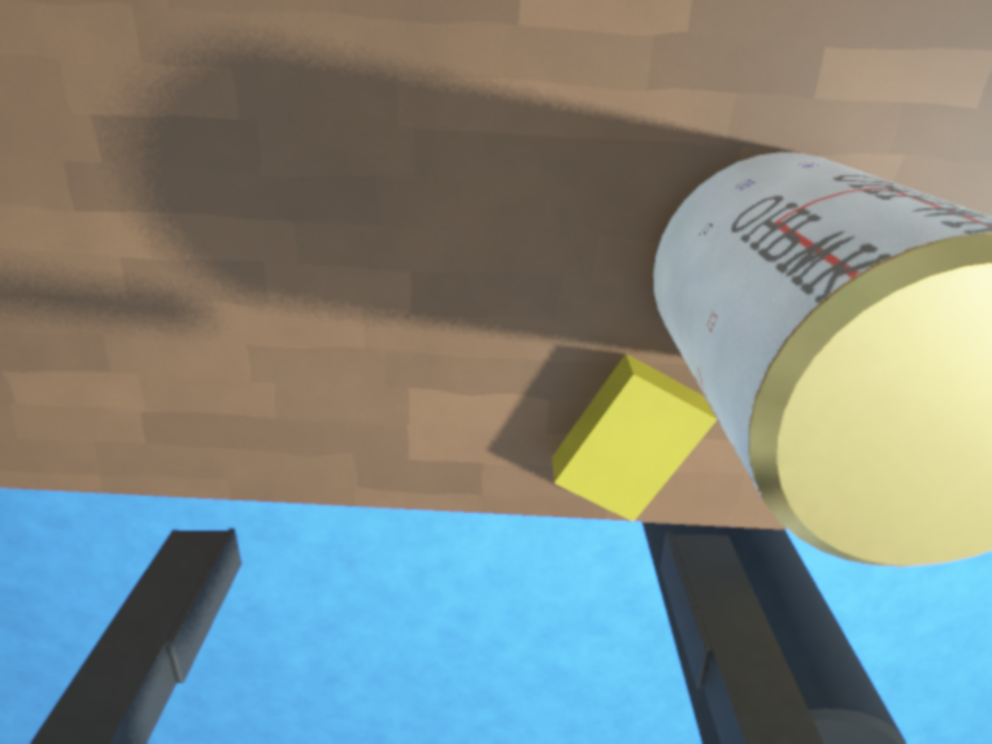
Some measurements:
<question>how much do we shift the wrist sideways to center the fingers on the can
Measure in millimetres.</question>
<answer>Right 73 mm.</answer>
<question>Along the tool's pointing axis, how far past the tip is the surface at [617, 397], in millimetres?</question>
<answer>82 mm.</answer>
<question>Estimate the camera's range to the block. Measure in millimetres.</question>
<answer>238 mm.</answer>
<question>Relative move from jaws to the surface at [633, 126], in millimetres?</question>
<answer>Right 53 mm, then up 81 mm, then forward 101 mm.</answer>
